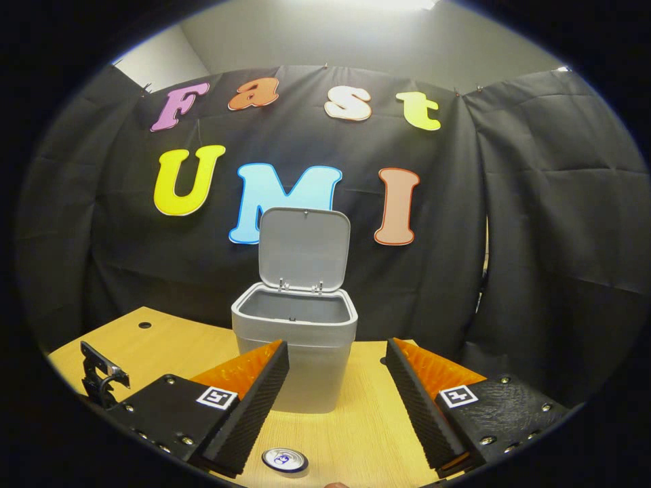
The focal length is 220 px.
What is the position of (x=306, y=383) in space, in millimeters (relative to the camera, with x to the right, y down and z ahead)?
(-34, 254, 280)

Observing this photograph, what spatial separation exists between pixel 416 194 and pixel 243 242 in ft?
2.032

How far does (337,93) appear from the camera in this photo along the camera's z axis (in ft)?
2.226

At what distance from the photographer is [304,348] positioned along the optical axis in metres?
0.266

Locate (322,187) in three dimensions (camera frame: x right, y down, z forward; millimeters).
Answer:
(-11, -203, 664)

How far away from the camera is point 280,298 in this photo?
0.461 metres

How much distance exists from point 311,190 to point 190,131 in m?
0.612

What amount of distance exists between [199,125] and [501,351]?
146.3 cm

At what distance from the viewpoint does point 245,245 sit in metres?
0.667

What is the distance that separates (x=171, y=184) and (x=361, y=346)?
3.042ft

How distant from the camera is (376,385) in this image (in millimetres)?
408

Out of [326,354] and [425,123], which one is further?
[425,123]

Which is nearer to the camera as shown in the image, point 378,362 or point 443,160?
point 378,362

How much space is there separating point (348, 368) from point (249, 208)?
1.998 ft

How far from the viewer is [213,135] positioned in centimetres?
64.8

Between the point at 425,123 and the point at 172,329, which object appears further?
the point at 425,123

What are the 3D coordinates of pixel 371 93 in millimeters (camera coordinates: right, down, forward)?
(180, -727, 686)

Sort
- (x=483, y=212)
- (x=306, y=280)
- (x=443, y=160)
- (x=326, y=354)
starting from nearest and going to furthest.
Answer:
(x=326, y=354)
(x=306, y=280)
(x=483, y=212)
(x=443, y=160)

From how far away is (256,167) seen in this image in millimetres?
654

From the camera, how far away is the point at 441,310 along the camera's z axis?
2.268 ft

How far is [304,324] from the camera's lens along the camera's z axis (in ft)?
0.867

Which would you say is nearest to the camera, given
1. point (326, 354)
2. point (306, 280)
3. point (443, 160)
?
point (326, 354)

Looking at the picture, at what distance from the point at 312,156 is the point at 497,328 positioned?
2.986 ft
